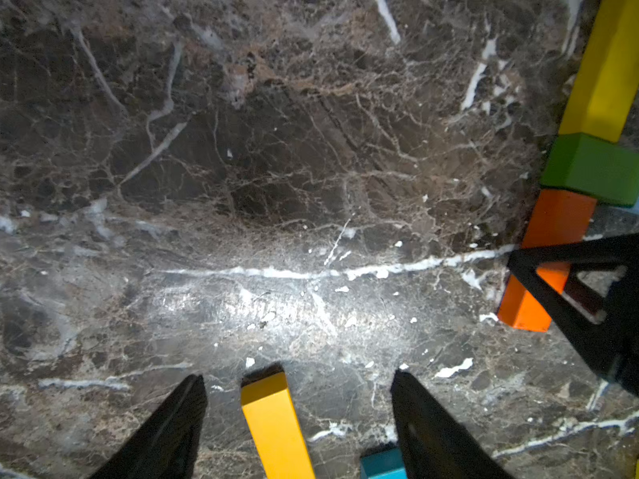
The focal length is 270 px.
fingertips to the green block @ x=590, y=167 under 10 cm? Nope.
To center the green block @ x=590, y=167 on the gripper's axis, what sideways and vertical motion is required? Right: 18.1 cm, up: 4.7 cm.
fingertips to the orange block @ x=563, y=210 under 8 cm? Nope.
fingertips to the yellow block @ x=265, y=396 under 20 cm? Yep.
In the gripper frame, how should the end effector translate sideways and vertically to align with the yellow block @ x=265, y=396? Left: 1.8 cm, down: 6.6 cm.
